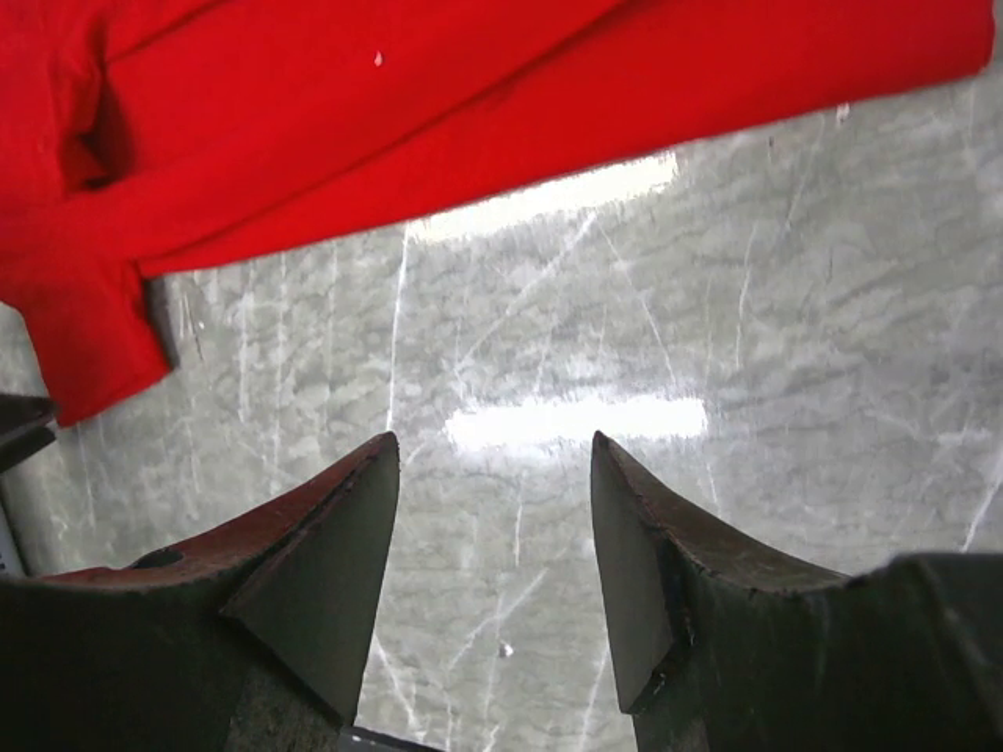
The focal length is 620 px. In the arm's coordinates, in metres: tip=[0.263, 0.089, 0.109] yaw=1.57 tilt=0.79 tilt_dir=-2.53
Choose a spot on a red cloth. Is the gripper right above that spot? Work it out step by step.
Red cloth: at (182, 133)
Where the gripper would land: (634, 364)
Error right in the picture ~ -0.243 m
Error up in the picture ~ 0.096 m
Picture right, in the arm's axes = (cos(yaw), sin(yaw)) = (cos(1.57), sin(1.57)) = (0.001, 1.000)
Picture up, in the arm's axes = (-sin(yaw), cos(yaw)) = (-1.000, 0.001)
Move = error right * picture right + error up * picture up = -0.243 * (0.001, 1.000) + 0.096 * (-1.000, 0.001) = (-0.096, -0.243) m
Goal = tip + move = (0.263, 0.089) + (-0.096, -0.243) = (0.167, -0.154) m
Distance to move = sqrt((-0.096)**2 + (-0.243)**2) = 0.261 m
Lined up (within 0.02 m)? 0.261 >= 0.02, so no
